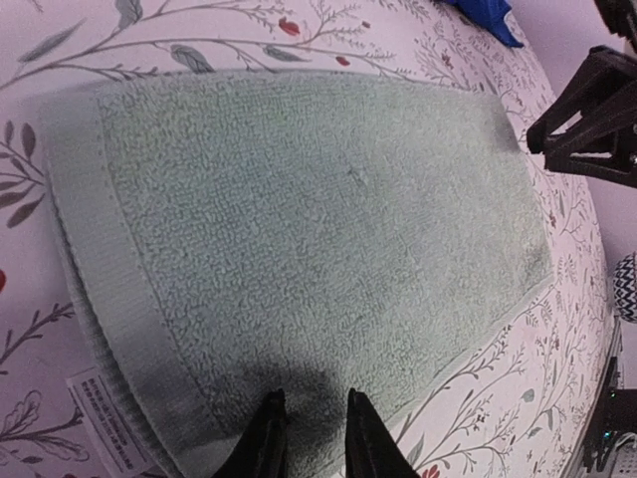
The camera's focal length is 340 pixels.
- end effector to the small sage-green terry towel seen at (313, 234) axial: 40 millimeters
- TCP centering move for the small sage-green terry towel seen at (313, 234): 1 millimeter left, 38 millimeters up
